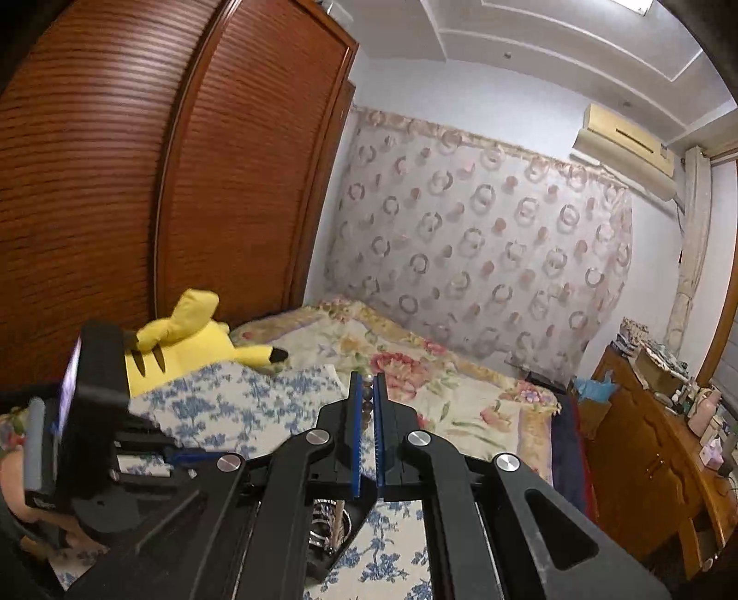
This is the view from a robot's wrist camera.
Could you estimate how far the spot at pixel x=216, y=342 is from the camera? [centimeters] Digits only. 66
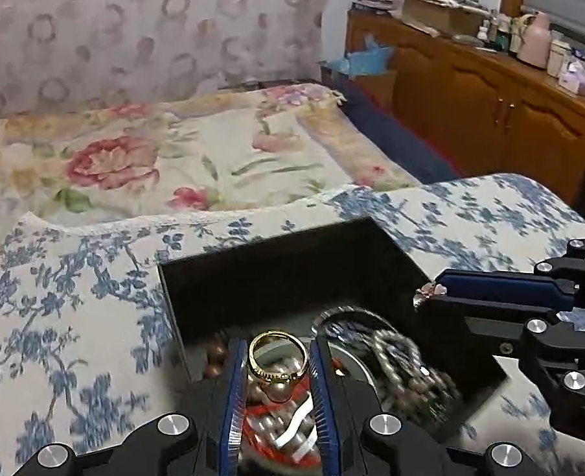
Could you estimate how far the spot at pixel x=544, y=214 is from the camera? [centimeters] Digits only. 37
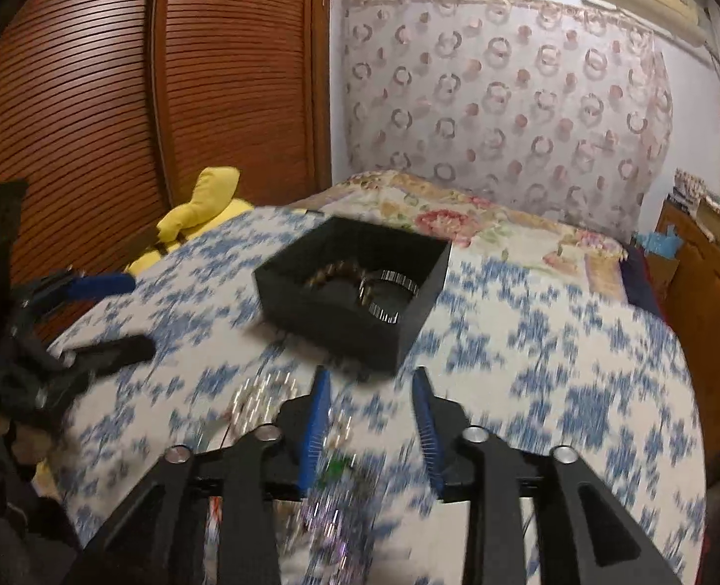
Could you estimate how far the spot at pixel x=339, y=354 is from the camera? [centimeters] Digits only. 24
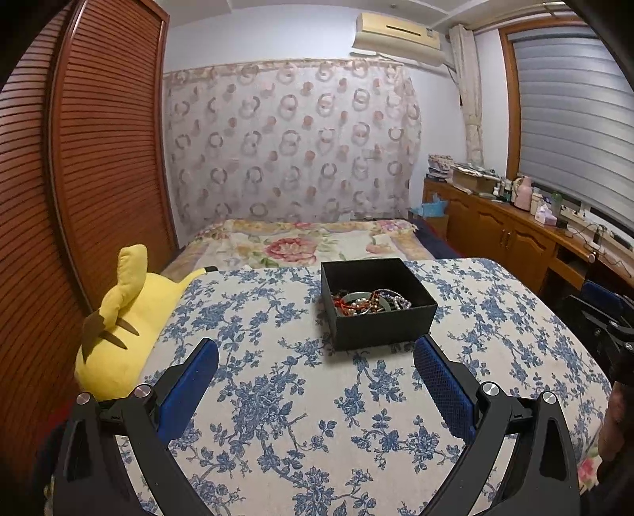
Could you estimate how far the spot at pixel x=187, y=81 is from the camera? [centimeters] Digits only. 143
